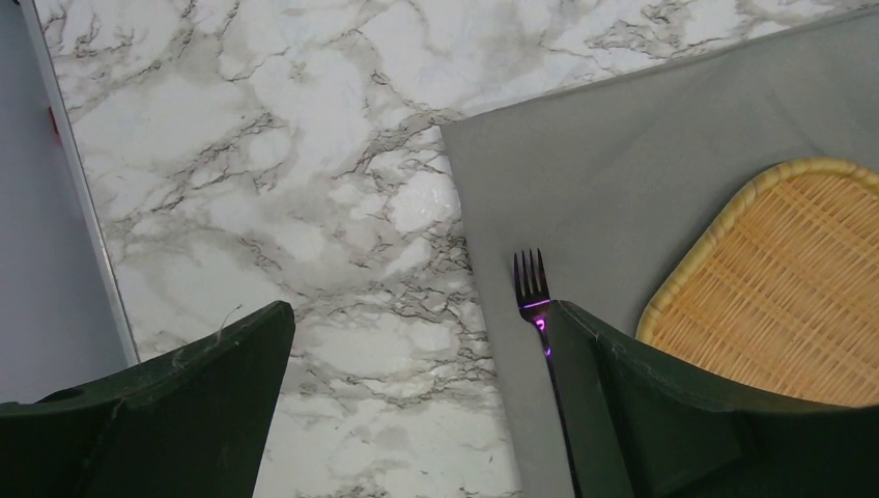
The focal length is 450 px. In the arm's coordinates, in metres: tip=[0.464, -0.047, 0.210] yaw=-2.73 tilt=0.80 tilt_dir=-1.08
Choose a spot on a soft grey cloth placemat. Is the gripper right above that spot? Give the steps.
Soft grey cloth placemat: at (599, 170)
Spot straight below the gripper: (453, 259)
Offset right in the image ≈ 0.104 m
Offset up in the image ≈ 0.064 m
Image right, in the arm's axes = (cos(yaw), sin(yaw)) = (cos(-2.73), sin(-2.73)) = (-0.916, -0.400)
Image up, in the arm's axes = (-sin(yaw), cos(yaw)) = (0.400, -0.916)
Move = offset right × image right + offset up × image up = 0.104 × (-0.916, -0.400) + 0.064 × (0.400, -0.916) = (-0.070, -0.100) m
Goal = tip + move = (0.464, -0.047) + (-0.070, -0.100) = (0.394, -0.147) m
Distance to move = √((-0.070)² + (-0.100)²) = 0.122 m
Lined up (within 0.02 m)? 0.122 ≥ 0.02, so no
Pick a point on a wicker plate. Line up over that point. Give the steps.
Wicker plate: at (761, 311)
Spot straight below the gripper: (453, 259)
Offset right in the image ≈ 0.216 m
Offset up in the image ≈ -0.034 m
Image right, in the arm's axes = (cos(yaw), sin(yaw)) = (cos(-2.73), sin(-2.73)) = (-0.916, -0.400)
Image up, in the arm's axes = (-sin(yaw), cos(yaw)) = (0.400, -0.916)
Move = offset right × image right + offset up × image up = 0.216 × (-0.916, -0.400) + (-0.034) × (0.400, -0.916) = (-0.211, -0.055) m
Goal = tip + move = (0.464, -0.047) + (-0.211, -0.055) = (0.253, -0.102) m
Distance to move = √((-0.211)² + (-0.055)²) = 0.218 m
Lined up already (within 0.02 m)? 0.218 ≥ 0.02, so no
